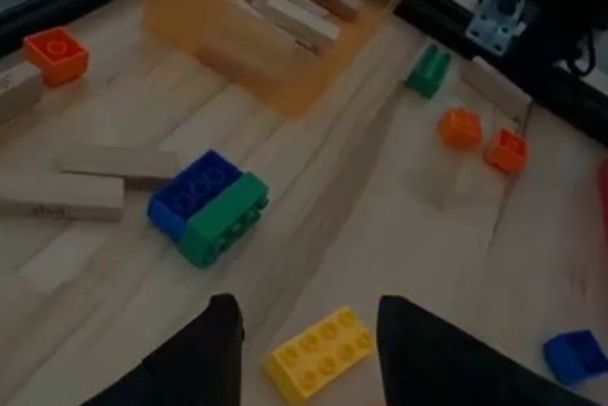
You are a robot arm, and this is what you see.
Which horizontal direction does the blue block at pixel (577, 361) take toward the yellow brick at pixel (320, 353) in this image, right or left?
Left.
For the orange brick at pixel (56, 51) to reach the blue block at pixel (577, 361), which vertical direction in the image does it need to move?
Down.
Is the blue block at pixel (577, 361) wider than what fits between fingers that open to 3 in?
No.
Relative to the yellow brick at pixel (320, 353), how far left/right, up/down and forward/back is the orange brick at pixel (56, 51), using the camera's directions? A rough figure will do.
Left 7 in, up 8 in, forward 3 in.
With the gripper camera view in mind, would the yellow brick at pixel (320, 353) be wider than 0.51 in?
Yes.
